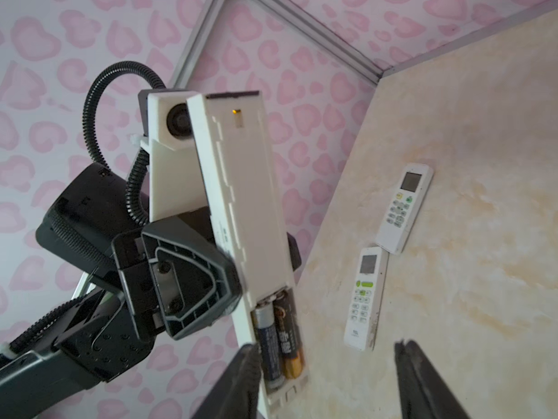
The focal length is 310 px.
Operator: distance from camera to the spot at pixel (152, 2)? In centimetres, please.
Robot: Roughly 63.0 centimeters from the viewpoint.
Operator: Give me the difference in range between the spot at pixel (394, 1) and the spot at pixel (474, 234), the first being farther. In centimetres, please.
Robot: 16.9 centimeters farther.
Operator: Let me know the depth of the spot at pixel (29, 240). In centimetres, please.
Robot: I'd estimate 66.8 centimeters.
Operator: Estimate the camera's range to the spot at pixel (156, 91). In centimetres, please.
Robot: I'd say 20.4 centimeters.
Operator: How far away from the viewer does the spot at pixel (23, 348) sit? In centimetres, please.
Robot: Roughly 31.6 centimeters from the viewpoint.
